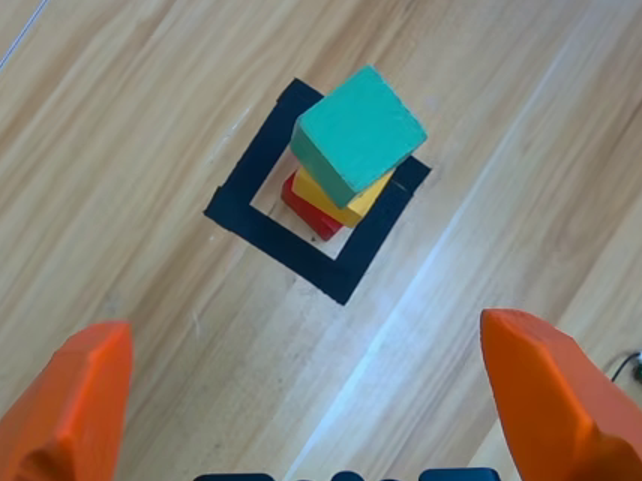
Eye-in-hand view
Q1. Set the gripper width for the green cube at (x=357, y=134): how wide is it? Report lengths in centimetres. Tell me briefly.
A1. 4.8 cm wide.

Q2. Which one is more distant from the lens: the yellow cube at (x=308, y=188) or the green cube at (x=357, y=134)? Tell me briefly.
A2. The yellow cube is deeper.

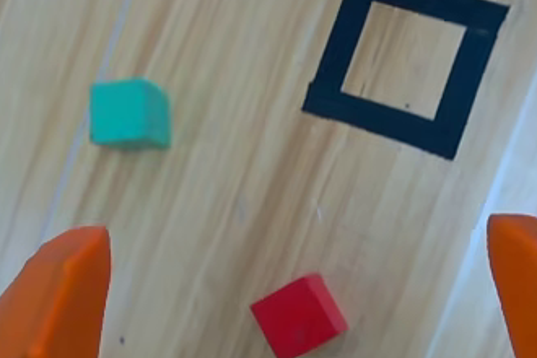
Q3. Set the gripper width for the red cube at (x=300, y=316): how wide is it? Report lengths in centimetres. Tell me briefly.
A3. 4.5 cm wide.

